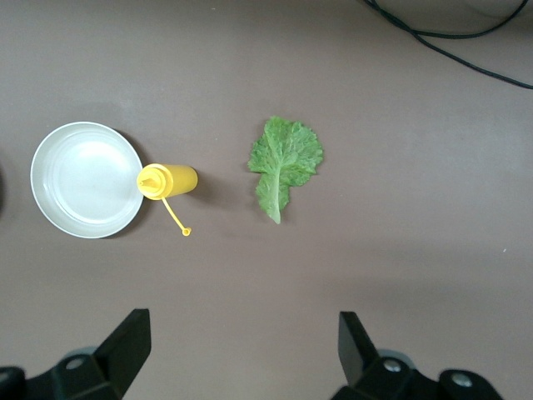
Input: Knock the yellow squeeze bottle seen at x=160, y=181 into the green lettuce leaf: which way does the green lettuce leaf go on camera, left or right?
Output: right
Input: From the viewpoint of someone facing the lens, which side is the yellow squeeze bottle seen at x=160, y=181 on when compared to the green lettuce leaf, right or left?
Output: right
